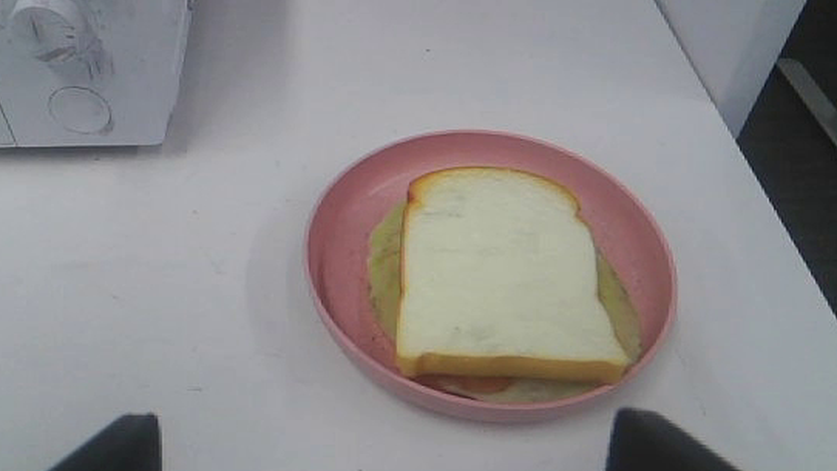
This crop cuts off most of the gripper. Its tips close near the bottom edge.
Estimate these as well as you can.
Relative to the hand, does the round button at (x=81, y=110) fall on the left or right? My answer: left.
Whether the shallow round pink plate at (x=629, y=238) is to the gripper's right. Yes
What distance is the round button at (x=81, y=110) from the camera at? Close to 48.0 centimetres.
From where this photo was taken, how far away is the shallow round pink plate? I'd say 46.6 centimetres.
